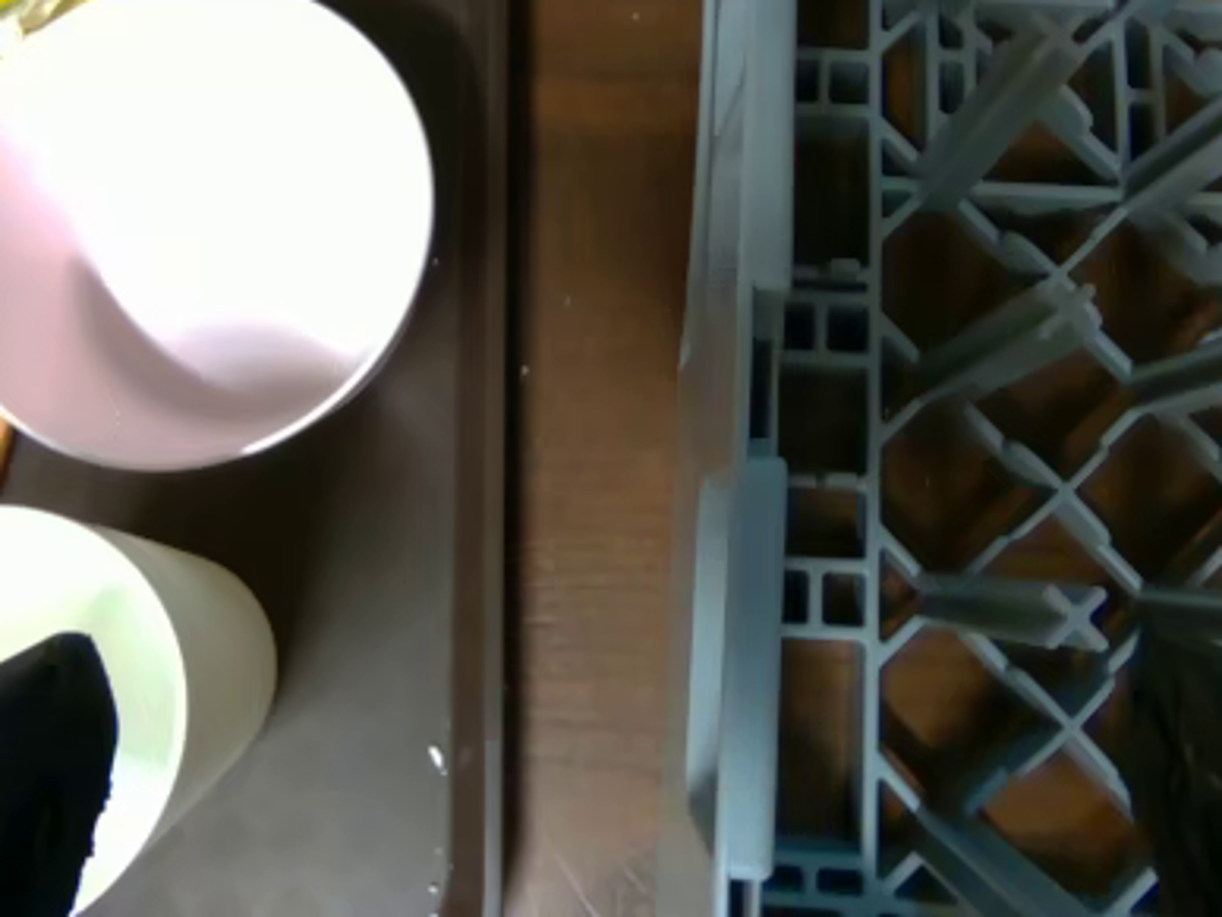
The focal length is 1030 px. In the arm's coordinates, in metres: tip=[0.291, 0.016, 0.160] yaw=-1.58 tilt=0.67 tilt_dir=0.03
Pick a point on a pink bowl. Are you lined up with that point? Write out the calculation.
Pink bowl: pixel (181, 237)
Where the gripper would land if lowered vertically: (618, 643)
Gap right in the picture ≈ -0.119 m
Gap up in the picture ≈ 0.106 m
Picture right, in the arm's axes = (cos(yaw), sin(yaw)) = (cos(-1.58), sin(-1.58)) = (-0.009, -1.000)
Picture up, in the arm's axes = (-sin(yaw), cos(yaw)) = (1.000, -0.009)
Move = gap right · picture right + gap up · picture up = -0.119 · (-0.009, -1.000) + 0.106 · (1.000, -0.009) = (0.107, 0.118) m
New position = tip + move = (0.291, 0.016) + (0.107, 0.118) = (0.398, 0.134) m
Length of the move = √(0.107² + 0.118²) = 0.159 m
Lined up (within 0.02 m)? 0.159 ≥ 0.02, so no
